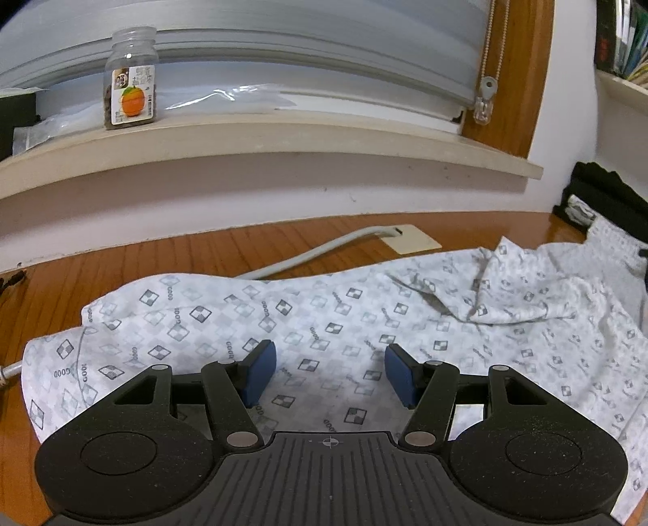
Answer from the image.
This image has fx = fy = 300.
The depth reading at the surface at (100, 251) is 227 mm.
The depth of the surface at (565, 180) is 586 mm.
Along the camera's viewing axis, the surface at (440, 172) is 380 mm out.
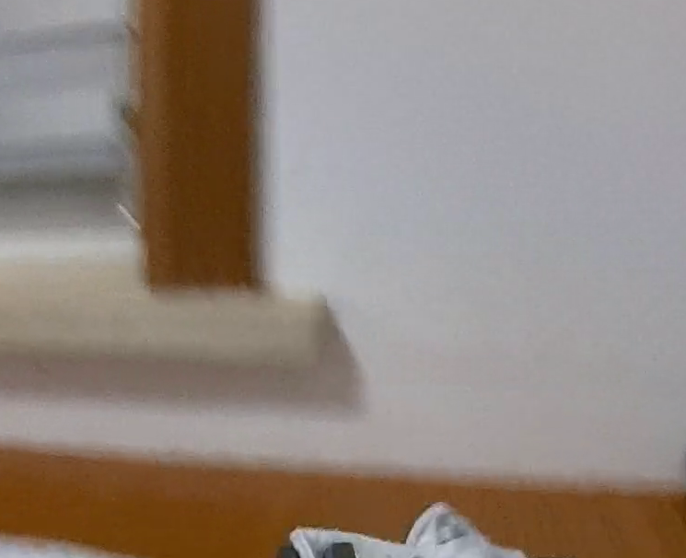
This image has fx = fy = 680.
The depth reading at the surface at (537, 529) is 360 mm.
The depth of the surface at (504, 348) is 404 mm.
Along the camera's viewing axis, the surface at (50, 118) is 459 mm out.
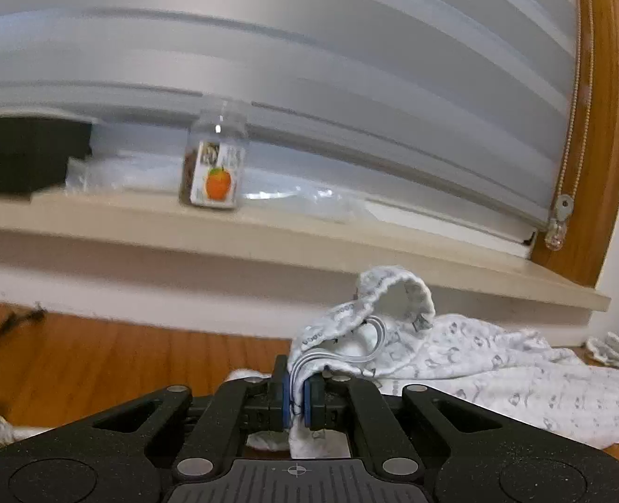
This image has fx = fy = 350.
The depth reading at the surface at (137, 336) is 260 mm.
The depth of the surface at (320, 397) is 98 mm.
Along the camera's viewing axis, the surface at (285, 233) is 245 mm out.
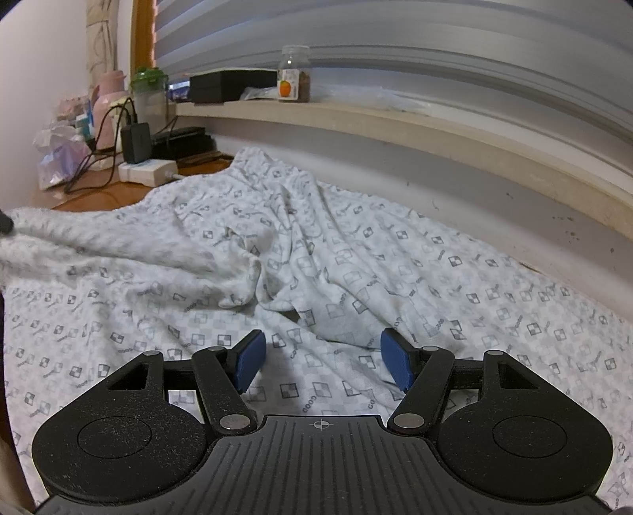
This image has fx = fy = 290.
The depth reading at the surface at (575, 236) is 208 mm.
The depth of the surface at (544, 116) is 231 mm.
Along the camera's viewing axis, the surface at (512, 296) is 197 mm out.
